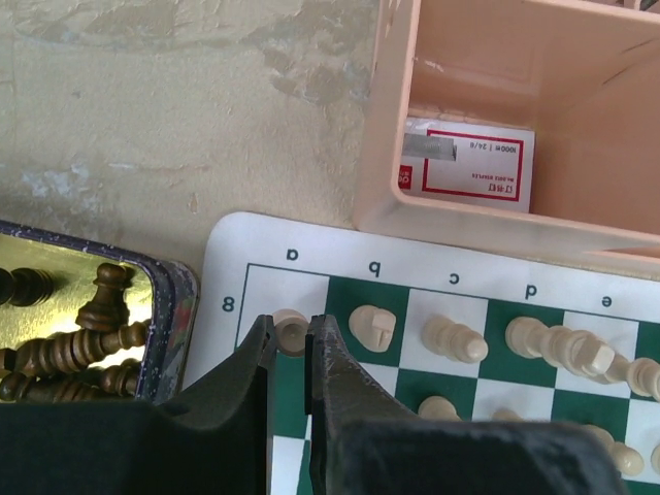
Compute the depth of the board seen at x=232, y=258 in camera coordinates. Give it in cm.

19.6 centimeters

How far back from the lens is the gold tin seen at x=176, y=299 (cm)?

15.8 centimeters

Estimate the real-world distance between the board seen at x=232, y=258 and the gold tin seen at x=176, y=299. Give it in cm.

4.2 centimeters

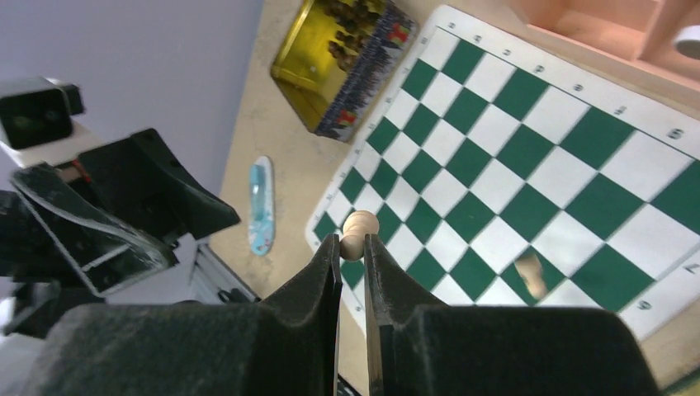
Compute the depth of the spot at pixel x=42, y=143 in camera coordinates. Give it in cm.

26.2 centimeters

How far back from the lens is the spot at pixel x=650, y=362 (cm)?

23.1 centimeters

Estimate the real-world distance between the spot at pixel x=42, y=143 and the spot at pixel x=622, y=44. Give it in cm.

42.6 centimeters

